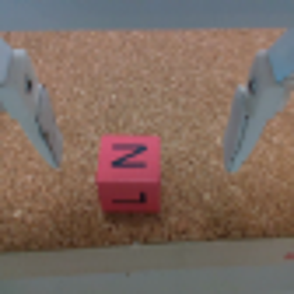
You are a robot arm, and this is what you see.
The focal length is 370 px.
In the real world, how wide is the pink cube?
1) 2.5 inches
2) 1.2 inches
2
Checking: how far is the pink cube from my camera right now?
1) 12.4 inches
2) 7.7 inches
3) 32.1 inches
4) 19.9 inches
2
